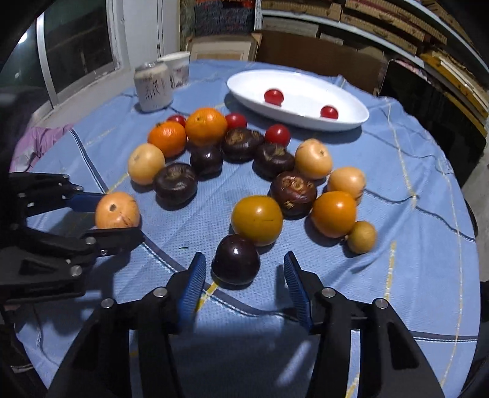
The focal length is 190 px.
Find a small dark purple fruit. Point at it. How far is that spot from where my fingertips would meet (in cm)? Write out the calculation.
Where the fingertips would meet: pixel (247, 260), depth ~ 12.9 cm
Small dark purple fruit: pixel (236, 259), depth ~ 10.8 cm
Ahead = object depth - fingertip depth = 10.8 - 12.9 = -2.1 cm
Right of the fingertips ~ -0.7 cm
Down from the fingertips ~ -0.6 cm
Distance = sqrt(ahead**2 + right**2 + down**2) = sqrt((-2.1)**2 + (-0.7)**2 + (-0.6)**2) = 2.3 cm
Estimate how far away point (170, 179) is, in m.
0.152
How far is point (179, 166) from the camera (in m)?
0.163
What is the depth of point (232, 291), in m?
0.122
